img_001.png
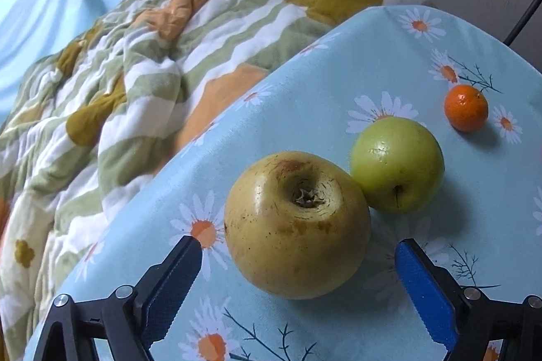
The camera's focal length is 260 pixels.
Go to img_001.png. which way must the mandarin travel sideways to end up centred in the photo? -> left
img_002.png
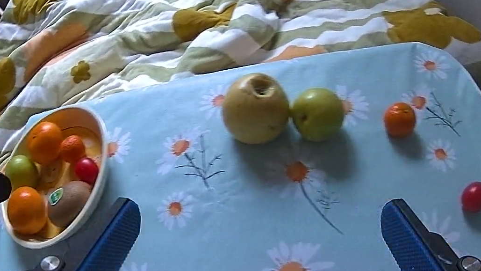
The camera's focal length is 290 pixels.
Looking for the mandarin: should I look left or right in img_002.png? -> right
